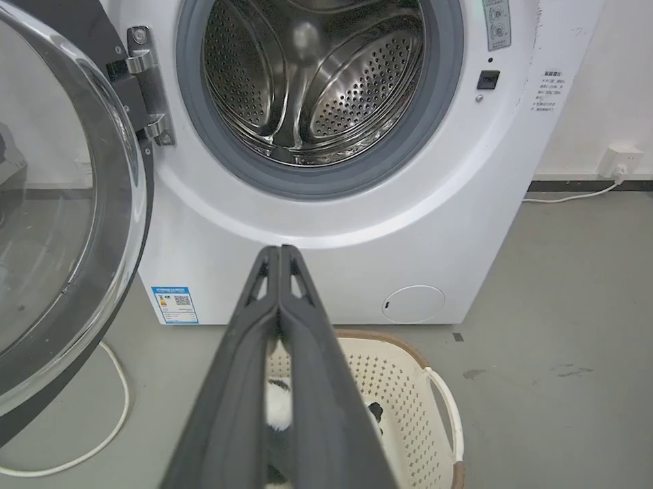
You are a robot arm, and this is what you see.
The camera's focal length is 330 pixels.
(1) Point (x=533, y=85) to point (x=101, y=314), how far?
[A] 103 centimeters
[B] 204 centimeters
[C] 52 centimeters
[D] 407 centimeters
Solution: [C]
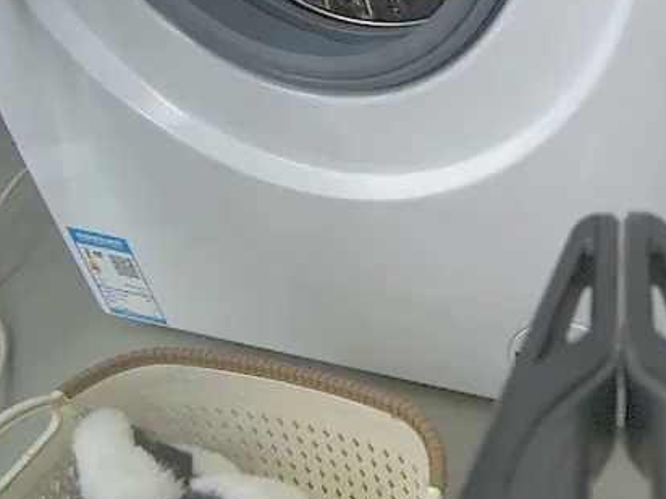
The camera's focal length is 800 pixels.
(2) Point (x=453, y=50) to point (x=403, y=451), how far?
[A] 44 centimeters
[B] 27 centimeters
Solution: [B]
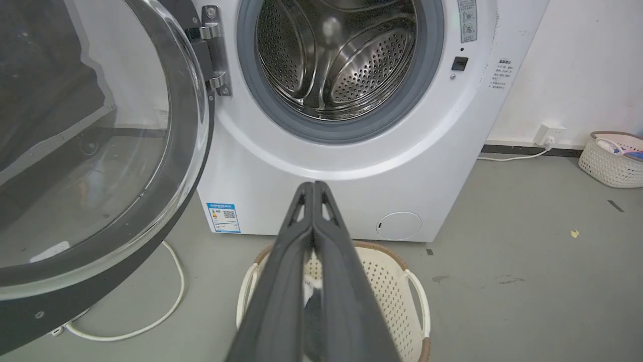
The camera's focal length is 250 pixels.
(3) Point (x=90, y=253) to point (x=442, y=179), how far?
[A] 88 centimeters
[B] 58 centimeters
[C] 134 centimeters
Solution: [B]
